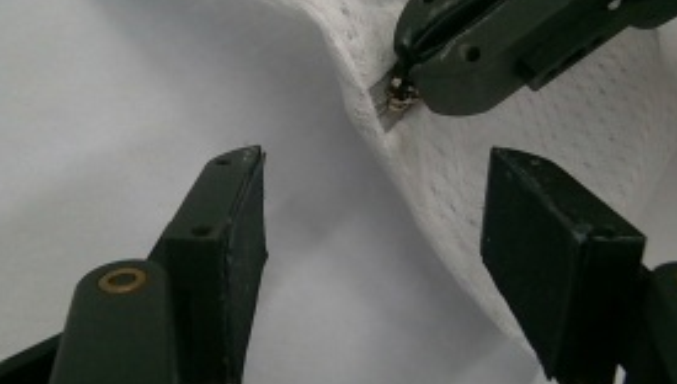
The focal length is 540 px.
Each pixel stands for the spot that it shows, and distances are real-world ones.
Prompt: What's the length of the vector from pixel (x=180, y=48) to pixel (x=215, y=313)? Answer in a sentence.
Response: Pixel (x=180, y=48) and pixel (x=215, y=313) are 9.6cm apart.

Prompt: how far away is pixel (x=180, y=48) from the camera in this shot
Answer in a sentence.
Response: Pixel (x=180, y=48) has a depth from the camera of 14.6cm.

Prompt: Of the two, pixel (x=513, y=247) and pixel (x=368, y=180), which is closest to the camera? Answer in a sentence.
Response: Comparing pixel (x=513, y=247) with pixel (x=368, y=180), the nearer to the camera is pixel (x=513, y=247).

Prompt: How far does pixel (x=215, y=313) lie from the point of view of this shot? Answer in a sentence.
Response: The camera's distance to pixel (x=215, y=313) comes out to 7.3cm.

Prompt: depth of pixel (x=116, y=380)
Answer in a sentence.
Response: Pixel (x=116, y=380) appears at a camera distance of 5.2cm.

Prompt: Would you say pixel (x=6, y=144) or pixel (x=244, y=227) is farther from the camera? Answer in a sentence.
Response: Comparing how far pixel (x=6, y=144) and pixel (x=244, y=227) are from the camera, the farther is pixel (x=6, y=144).

